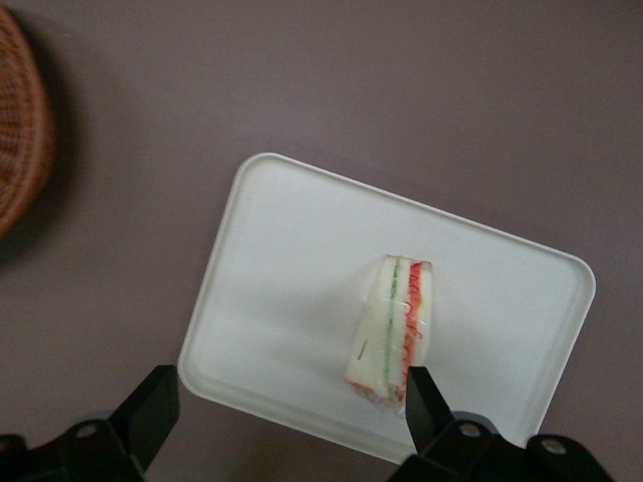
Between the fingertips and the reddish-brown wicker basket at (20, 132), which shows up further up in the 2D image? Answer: The reddish-brown wicker basket at (20, 132)
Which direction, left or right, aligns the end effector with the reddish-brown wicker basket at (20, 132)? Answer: left
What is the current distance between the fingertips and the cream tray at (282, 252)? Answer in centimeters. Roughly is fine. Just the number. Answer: 25
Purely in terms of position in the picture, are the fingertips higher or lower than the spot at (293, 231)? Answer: Lower
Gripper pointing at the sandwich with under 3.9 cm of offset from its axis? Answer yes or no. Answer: No
